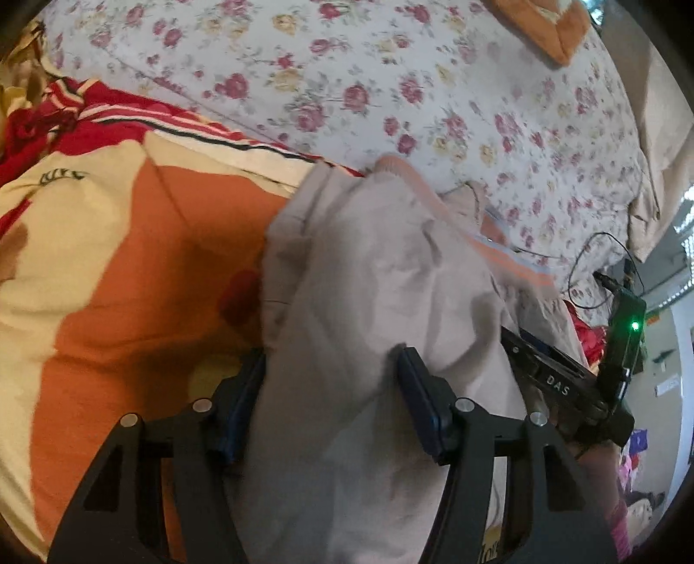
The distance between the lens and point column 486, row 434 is 5.8 cm.
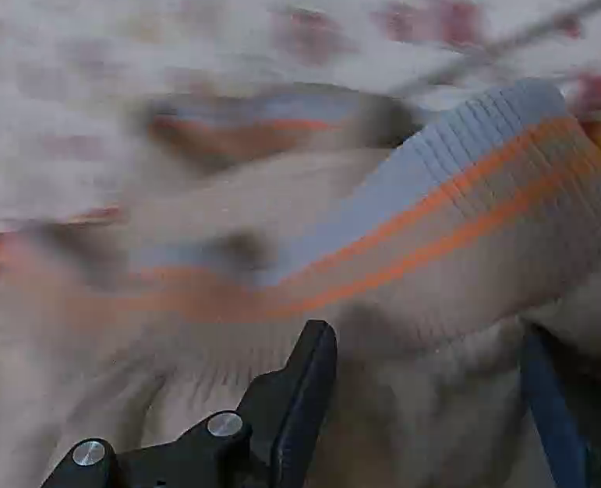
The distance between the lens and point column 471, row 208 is 11.2 cm.
